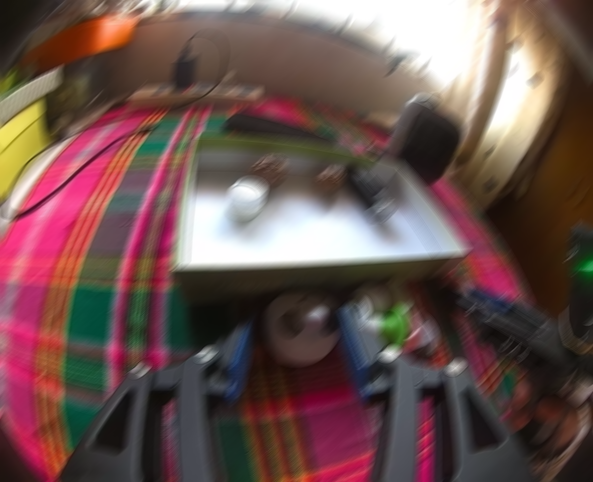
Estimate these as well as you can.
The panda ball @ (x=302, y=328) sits 10.8cm from the camera.
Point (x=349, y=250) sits 18.1cm from the camera.
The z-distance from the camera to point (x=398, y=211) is 24.3cm.
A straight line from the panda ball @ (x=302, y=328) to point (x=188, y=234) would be 10.1cm long.
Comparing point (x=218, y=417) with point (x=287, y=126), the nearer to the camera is point (x=218, y=417).
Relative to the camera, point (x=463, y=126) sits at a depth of 38.8cm.
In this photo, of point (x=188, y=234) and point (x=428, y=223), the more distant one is point (x=428, y=223).
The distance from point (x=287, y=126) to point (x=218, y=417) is 33.5cm.
